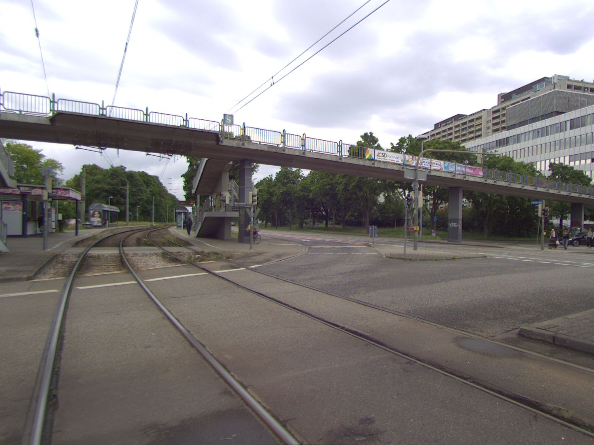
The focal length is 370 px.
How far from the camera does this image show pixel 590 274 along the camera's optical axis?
9.93 m

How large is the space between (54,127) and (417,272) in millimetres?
18139

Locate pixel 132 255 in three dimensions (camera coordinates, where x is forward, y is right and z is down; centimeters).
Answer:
(1637, -724, 140)

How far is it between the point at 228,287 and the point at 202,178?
2219 cm

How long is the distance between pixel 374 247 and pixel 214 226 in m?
14.4

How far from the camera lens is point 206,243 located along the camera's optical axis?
2202 cm

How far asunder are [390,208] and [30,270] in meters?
62.9

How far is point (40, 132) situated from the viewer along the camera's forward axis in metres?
18.3

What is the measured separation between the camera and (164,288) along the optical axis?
813 centimetres

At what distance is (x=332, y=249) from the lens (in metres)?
18.2

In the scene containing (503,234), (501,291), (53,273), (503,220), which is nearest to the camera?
(501,291)

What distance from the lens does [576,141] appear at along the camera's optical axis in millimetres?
76426

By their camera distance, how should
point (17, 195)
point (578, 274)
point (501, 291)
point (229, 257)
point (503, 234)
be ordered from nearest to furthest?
point (501, 291) → point (578, 274) → point (229, 257) → point (17, 195) → point (503, 234)

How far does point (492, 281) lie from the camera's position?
28.6 feet

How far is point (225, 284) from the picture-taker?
865 centimetres

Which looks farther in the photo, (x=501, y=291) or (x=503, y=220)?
(x=503, y=220)

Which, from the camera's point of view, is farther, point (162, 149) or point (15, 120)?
point (162, 149)

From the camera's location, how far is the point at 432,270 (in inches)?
418

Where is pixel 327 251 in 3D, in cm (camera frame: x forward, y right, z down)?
(1707, 144, 130)

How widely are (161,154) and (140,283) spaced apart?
15.1 metres

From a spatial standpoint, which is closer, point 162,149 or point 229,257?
point 229,257

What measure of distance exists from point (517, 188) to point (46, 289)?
39.7 m

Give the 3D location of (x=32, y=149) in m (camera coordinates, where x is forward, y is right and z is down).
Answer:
(77.03, -54.11, -14.32)
